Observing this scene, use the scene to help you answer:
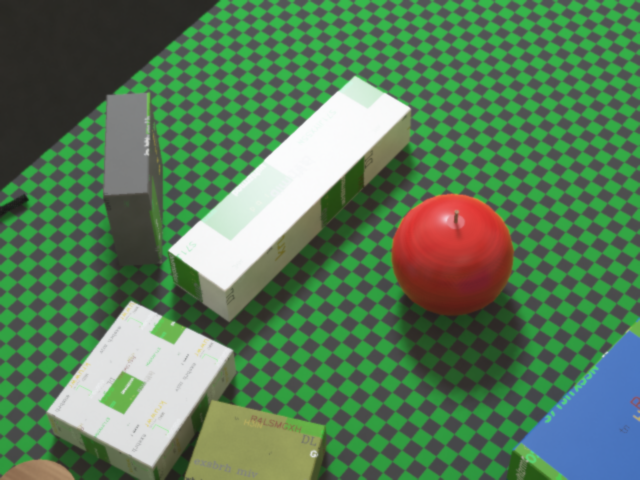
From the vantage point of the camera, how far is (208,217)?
867mm

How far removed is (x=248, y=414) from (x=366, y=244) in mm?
159

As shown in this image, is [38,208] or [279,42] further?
[279,42]

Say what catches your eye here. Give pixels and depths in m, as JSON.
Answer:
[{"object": "box", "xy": [289, 198], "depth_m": 0.874}]

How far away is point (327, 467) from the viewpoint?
80.3 cm

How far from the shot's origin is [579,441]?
723 mm

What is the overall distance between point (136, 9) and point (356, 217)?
0.575 meters

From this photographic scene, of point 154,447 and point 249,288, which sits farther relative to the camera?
point 249,288

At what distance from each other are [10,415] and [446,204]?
0.294 m

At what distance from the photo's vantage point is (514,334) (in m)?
0.854

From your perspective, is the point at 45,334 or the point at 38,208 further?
the point at 38,208

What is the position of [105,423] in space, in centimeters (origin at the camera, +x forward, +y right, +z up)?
(79.1, -12.4, -10.6)

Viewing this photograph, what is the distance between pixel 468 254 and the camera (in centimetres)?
81.1

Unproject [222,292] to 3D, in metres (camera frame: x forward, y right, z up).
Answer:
(0.838, -0.060, -0.032)

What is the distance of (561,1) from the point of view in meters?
1.022

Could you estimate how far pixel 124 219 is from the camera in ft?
2.784

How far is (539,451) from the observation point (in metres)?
0.720

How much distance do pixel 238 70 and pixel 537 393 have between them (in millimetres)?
330
